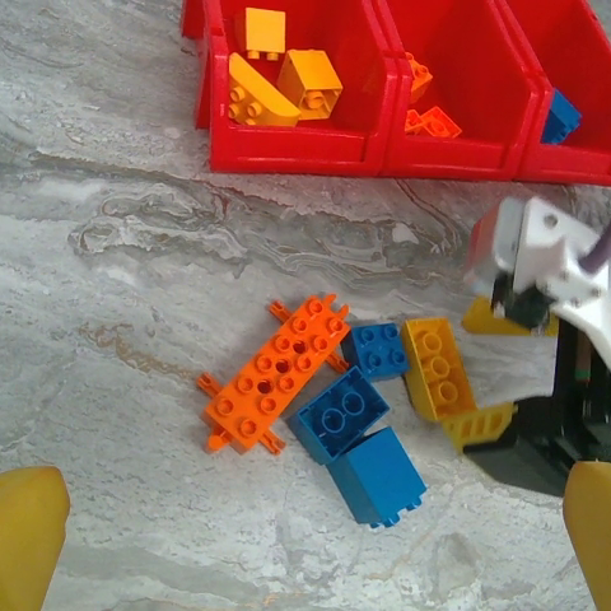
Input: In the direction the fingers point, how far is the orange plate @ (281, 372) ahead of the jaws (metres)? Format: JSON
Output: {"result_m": 0.169}
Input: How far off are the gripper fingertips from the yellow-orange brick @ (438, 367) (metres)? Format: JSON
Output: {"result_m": 0.232}
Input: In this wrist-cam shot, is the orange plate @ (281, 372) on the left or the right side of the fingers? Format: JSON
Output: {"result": "left"}
